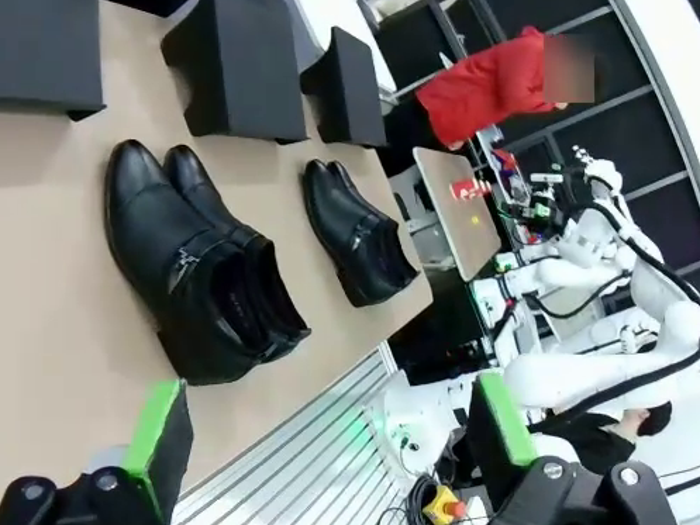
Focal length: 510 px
> Which would the camera see as farther away: pixel (203, 249) or pixel (121, 121)?
pixel (121, 121)
> Check which of pixel (337, 16) and pixel (482, 255) is farther from the camera.
pixel (482, 255)
> Please report the distance between the lens and pixel (592, 503). Round it.
0.09 metres
> what depth is pixel (373, 503) at
Round it.
0.96 metres
> Please compute the straight-line distance between pixel (337, 16) and pixel (373, 503). Round it.
1.32 metres
> How far from the camera would you say pixel (657, 289) is? Round it.
0.99 metres
